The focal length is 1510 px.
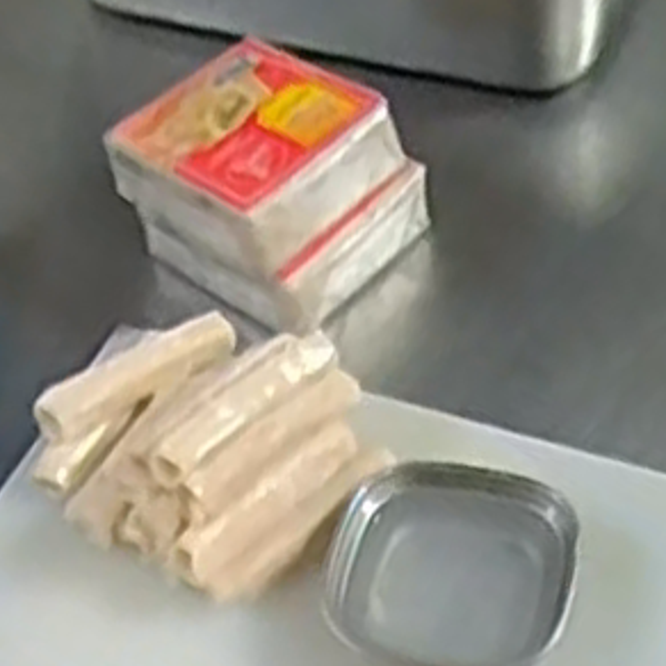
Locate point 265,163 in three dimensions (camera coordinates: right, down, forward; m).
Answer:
(-0.026, -0.066, 0.591)

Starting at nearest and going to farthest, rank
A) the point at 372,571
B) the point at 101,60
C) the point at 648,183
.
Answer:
1. the point at 372,571
2. the point at 648,183
3. the point at 101,60

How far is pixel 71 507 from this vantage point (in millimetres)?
530

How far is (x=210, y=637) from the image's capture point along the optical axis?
0.506 m

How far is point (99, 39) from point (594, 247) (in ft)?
1.021

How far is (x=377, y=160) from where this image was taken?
2.025ft

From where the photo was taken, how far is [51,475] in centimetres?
55.0

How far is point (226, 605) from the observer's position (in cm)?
51.2

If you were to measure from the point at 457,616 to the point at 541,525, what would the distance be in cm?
4.2

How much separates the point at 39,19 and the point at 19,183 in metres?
0.124

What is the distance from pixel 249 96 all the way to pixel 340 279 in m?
0.088

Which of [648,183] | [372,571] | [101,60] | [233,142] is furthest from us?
[101,60]

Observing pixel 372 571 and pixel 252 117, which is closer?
pixel 372 571

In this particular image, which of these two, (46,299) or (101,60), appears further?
(101,60)

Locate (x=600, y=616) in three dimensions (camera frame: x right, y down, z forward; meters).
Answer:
(0.088, 0.094, 0.494)

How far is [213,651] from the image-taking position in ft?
1.643

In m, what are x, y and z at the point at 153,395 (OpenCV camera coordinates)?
(-0.066, 0.023, 0.564)

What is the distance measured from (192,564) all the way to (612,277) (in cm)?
24.2

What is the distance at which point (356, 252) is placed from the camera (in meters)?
0.617

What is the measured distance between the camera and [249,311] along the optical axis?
0.627 metres

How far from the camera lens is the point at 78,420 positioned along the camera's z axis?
0.551 m

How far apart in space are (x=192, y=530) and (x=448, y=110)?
0.300m

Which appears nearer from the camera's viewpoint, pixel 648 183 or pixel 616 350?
pixel 616 350
